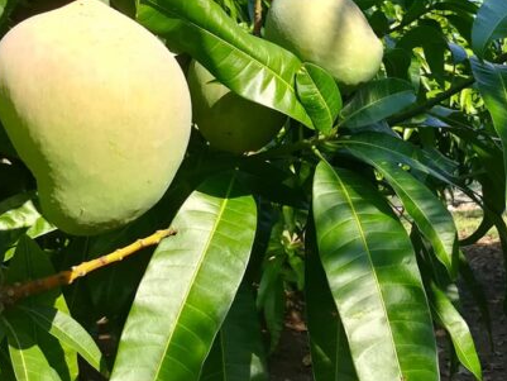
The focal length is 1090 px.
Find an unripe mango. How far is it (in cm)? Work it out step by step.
Location: (91, 113)
Opposite edges: (56, 9), (129, 219)
Apparent span = sqrt((129 - 56)^2 + (219 - 9)^2) = 222 px
Real span: about 11.5 cm
Distance = focal length * real span / apparent span = 1090 * 11.5 / 222 = 56.5 cm
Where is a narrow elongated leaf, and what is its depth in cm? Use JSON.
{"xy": [330, 363], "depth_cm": 70.8}
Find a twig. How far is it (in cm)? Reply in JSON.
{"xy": [72, 272], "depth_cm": 61.1}
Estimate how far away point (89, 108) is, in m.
0.55
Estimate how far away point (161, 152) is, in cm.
58.1
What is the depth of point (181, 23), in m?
0.65
